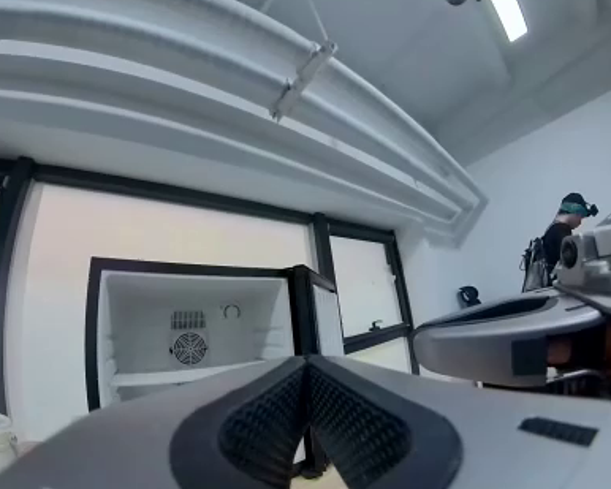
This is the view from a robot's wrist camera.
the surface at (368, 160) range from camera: 1483 mm
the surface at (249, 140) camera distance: 1104 mm
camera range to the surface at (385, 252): 2039 mm
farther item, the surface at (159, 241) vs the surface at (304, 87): the surface at (159, 241)
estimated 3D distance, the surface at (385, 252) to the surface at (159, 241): 1730 mm
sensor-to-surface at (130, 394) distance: 401 mm
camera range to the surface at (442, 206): 2252 mm
